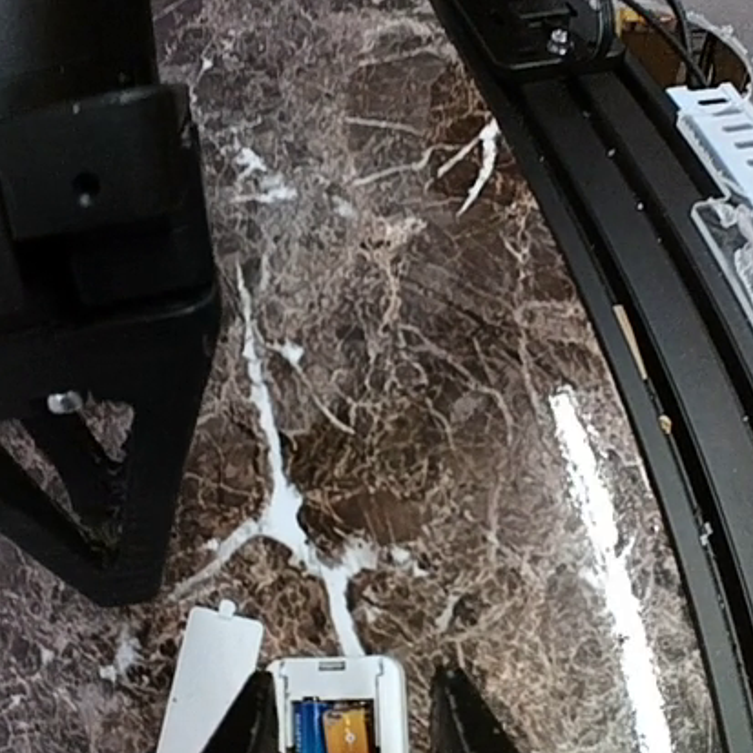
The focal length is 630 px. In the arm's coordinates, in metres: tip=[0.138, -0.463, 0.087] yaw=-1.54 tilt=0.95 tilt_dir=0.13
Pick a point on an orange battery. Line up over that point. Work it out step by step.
Orange battery: at (347, 724)
Where the gripper would land: (389, 693)
Offset right in the picture: about -0.010 m
Offset up in the picture: about -0.008 m
Picture right, in the arm's axes = (cos(yaw), sin(yaw)) = (cos(-1.54), sin(-1.54)) = (0.031, -1.000)
Picture up, in the arm's axes = (-sin(yaw), cos(yaw)) = (1.000, 0.031)
Move = offset right * picture right + offset up * picture up = -0.010 * (0.031, -1.000) + (-0.008) * (1.000, 0.031) = (-0.008, 0.010) m
Target = tip + move = (0.138, -0.463) + (-0.008, 0.010) = (0.130, -0.453) m
Length of the move = sqrt((-0.008)^2 + 0.010^2) = 0.013 m
Already lined up (within 0.02 m)? 0.013 < 0.02, so yes
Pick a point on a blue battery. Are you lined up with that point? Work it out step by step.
Blue battery: at (307, 711)
Where the gripper would land: (389, 693)
Offset right in the picture: about -0.021 m
Offset up in the picture: about -0.004 m
Picture right, in the arm's axes = (cos(yaw), sin(yaw)) = (cos(-1.54), sin(-1.54)) = (0.031, -1.000)
Picture up, in the arm's axes = (-sin(yaw), cos(yaw)) = (1.000, 0.031)
Move = offset right * picture right + offset up * picture up = -0.021 * (0.031, -1.000) + (-0.004) * (1.000, 0.031) = (-0.005, 0.021) m
Target = tip + move = (0.138, -0.463) + (-0.005, 0.021) = (0.133, -0.442) m
Length of the move = sqrt((-0.005)^2 + 0.021^2) = 0.022 m
Lined up (within 0.02 m)? 0.022 >= 0.02, so no
